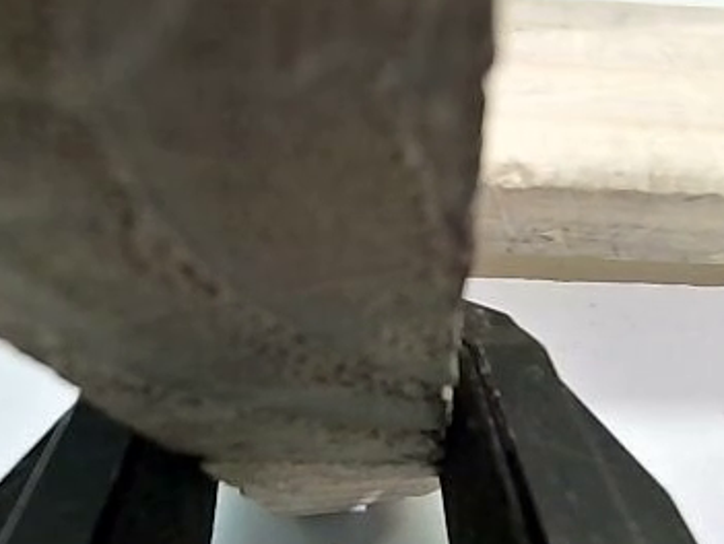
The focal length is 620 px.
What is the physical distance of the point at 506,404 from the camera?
65 millimetres

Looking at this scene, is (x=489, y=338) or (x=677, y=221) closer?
(x=489, y=338)

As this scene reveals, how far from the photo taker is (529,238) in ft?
0.366

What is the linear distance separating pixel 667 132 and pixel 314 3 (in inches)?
3.18

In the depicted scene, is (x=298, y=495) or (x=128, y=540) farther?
(x=298, y=495)

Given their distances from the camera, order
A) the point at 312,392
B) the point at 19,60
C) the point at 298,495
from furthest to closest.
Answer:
the point at 298,495 → the point at 312,392 → the point at 19,60

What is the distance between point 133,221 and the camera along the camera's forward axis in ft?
0.162

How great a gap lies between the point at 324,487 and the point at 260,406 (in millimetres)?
29

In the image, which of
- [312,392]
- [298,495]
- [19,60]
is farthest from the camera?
[298,495]

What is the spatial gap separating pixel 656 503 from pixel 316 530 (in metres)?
0.051

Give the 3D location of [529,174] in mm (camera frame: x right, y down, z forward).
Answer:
(26, -15, 100)

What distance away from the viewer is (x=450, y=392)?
0.071 metres

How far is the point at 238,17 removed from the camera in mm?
42

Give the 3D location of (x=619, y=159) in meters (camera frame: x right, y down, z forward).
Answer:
(0.040, -0.017, 0.102)

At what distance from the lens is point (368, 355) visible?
6.1 cm

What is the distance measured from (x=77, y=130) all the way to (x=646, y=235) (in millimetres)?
94

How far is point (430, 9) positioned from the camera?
0.147 ft

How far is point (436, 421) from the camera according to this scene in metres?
0.074

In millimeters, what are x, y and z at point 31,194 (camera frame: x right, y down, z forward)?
(-25, -6, 46)

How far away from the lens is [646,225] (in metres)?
0.107

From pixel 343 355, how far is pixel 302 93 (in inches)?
1.01

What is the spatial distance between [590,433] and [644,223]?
53mm

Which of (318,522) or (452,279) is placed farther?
(318,522)
